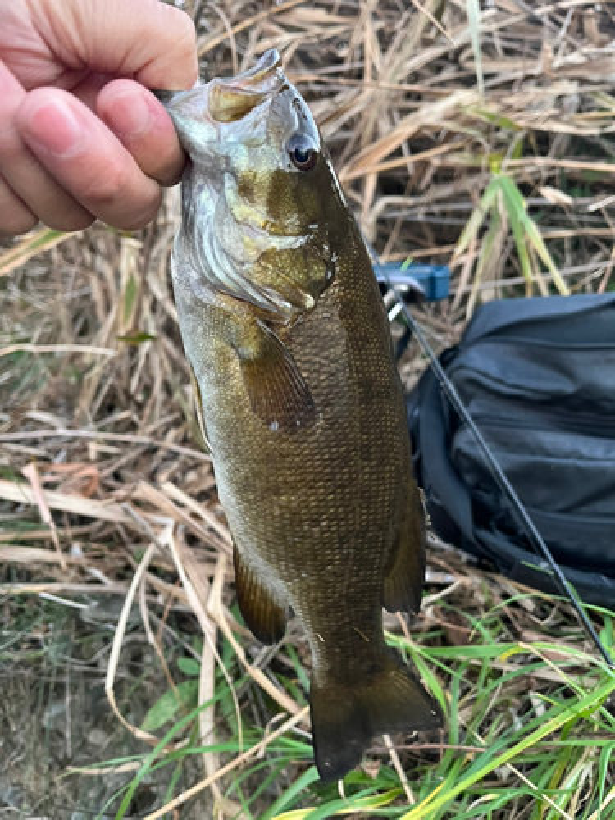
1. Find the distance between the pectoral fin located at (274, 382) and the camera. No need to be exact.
9 inches.
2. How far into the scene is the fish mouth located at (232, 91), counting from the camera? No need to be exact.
8 inches.
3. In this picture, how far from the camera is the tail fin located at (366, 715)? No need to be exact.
10 inches.
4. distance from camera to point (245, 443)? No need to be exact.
9 inches.
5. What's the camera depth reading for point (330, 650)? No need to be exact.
10 inches.
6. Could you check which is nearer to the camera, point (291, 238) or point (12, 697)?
Point (291, 238).
